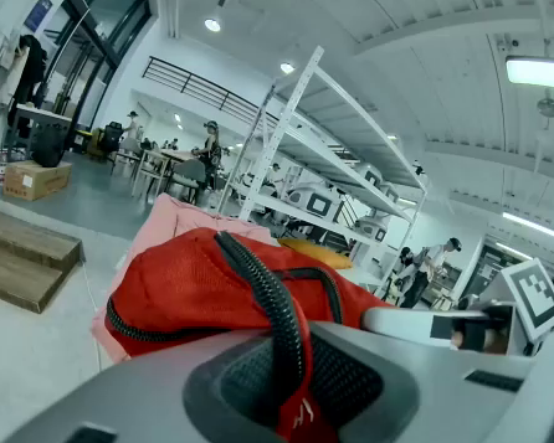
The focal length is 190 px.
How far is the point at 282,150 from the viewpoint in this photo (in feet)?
5.05

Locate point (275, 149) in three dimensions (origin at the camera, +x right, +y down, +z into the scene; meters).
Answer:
(-0.013, -0.381, 0.958)

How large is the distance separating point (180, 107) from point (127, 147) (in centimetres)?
272.6

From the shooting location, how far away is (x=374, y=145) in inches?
59.63

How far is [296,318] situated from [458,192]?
498.6cm

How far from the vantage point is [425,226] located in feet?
13.21

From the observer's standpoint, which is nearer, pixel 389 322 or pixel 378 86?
pixel 389 322

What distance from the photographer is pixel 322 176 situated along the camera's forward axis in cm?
179.9

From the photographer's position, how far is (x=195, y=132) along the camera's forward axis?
5.49 metres

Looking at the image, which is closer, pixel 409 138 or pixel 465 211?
pixel 409 138

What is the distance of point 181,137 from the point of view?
536.9cm

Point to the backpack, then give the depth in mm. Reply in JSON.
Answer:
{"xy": [193, 282], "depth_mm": 111}

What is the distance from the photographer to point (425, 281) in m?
2.42

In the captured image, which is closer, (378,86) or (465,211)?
(378,86)

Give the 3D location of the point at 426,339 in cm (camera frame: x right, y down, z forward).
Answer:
(10.7, 8.6, 9.7)

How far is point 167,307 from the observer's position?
0.10 m

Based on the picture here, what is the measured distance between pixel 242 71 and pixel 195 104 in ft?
6.34

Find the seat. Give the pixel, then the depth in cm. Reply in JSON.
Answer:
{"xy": [162, 216], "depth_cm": 80.2}

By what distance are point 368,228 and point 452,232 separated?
3.58 m
